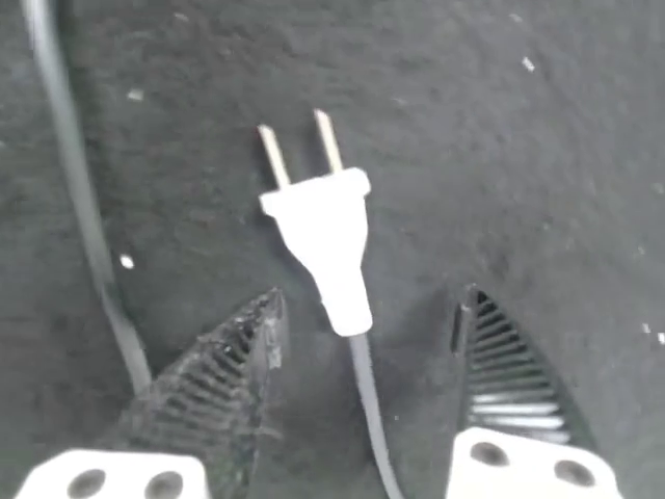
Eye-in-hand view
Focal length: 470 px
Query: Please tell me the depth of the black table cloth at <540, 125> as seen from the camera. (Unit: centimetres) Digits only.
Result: 11.6
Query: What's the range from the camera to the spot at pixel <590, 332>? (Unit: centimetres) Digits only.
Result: 13.7
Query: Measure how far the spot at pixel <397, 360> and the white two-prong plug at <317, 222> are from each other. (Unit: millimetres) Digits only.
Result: 48
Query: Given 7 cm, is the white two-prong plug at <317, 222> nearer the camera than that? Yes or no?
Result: No
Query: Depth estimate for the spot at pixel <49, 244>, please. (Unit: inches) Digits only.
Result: 4.5
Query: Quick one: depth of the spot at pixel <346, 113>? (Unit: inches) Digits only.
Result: 4.3
